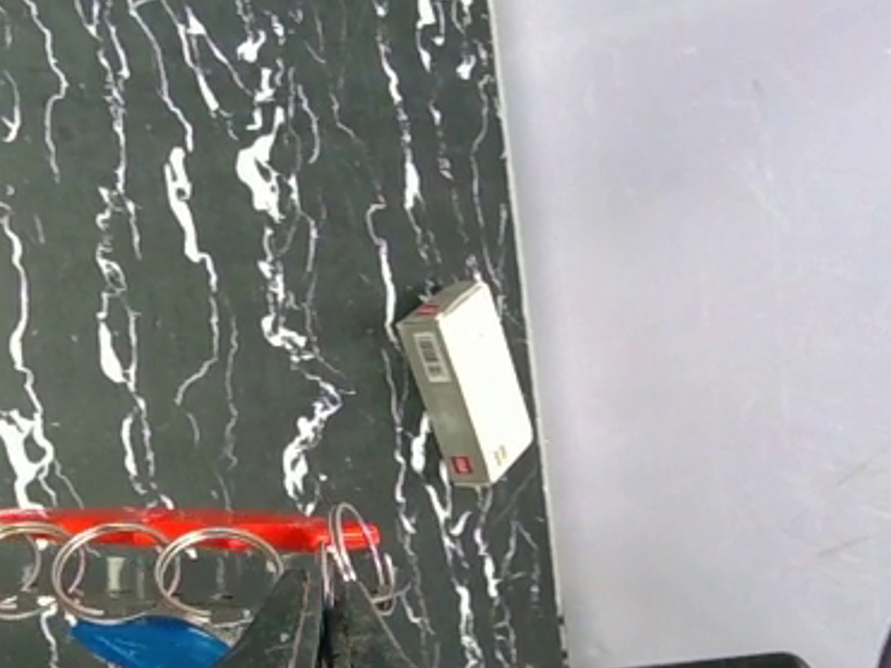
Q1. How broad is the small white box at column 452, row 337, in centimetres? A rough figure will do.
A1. ~6 cm.

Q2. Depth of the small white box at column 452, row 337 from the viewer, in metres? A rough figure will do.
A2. ~0.55 m.

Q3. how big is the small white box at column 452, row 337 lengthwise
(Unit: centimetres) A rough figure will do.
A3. ~12 cm.

